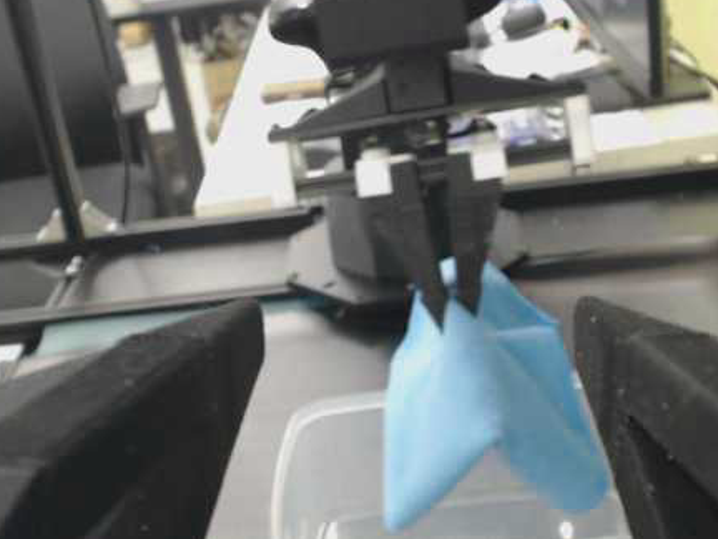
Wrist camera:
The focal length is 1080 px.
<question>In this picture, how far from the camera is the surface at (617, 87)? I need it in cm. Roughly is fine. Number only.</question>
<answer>133</answer>
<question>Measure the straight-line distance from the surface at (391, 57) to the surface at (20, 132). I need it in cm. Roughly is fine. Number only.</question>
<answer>166</answer>
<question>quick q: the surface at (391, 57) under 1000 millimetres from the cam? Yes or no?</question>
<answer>yes</answer>
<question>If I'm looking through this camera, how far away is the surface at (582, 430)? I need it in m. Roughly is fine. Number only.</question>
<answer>0.41</answer>
